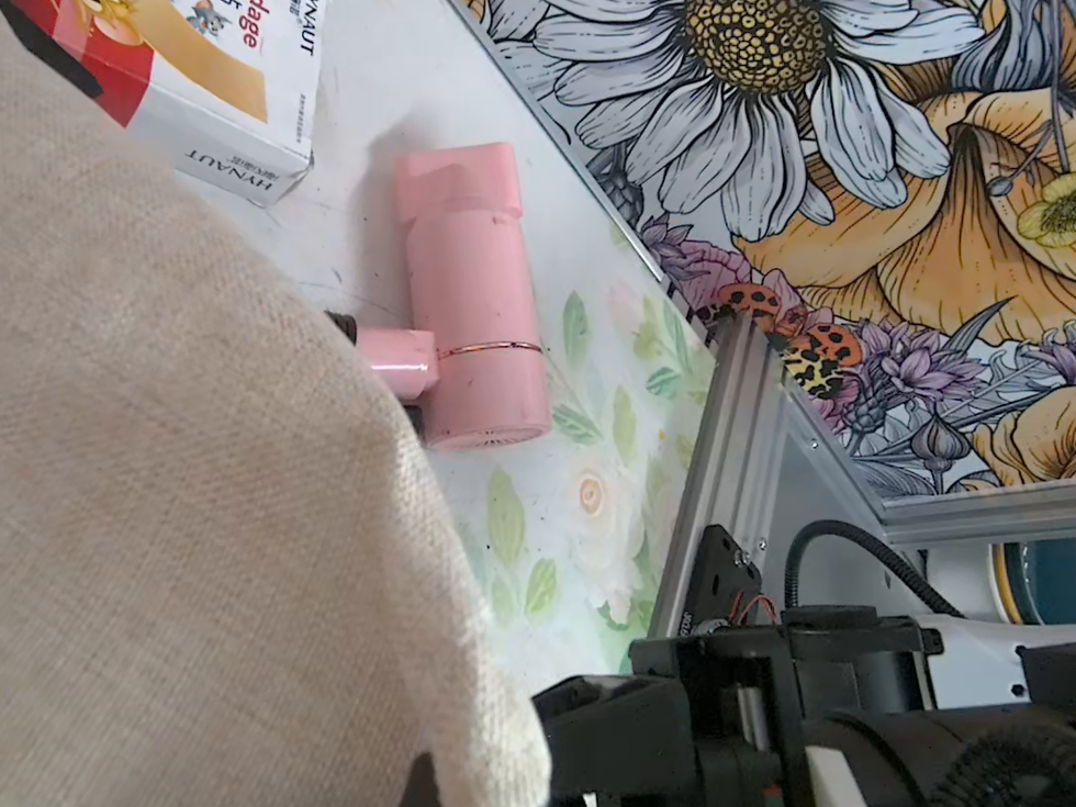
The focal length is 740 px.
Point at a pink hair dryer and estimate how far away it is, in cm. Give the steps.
Location: (464, 369)
Edges: (414, 154), (457, 448)
Span in pixels = √((457 - 414)² + (448 - 154)²) = 297 px
Actual span ≈ 15.9 cm
Distance = focal length × actual span / span in pixels = 740 × 15.9 / 297 = 39.6 cm
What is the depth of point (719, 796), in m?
0.164
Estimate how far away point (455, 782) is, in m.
0.085
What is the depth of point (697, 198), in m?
0.637
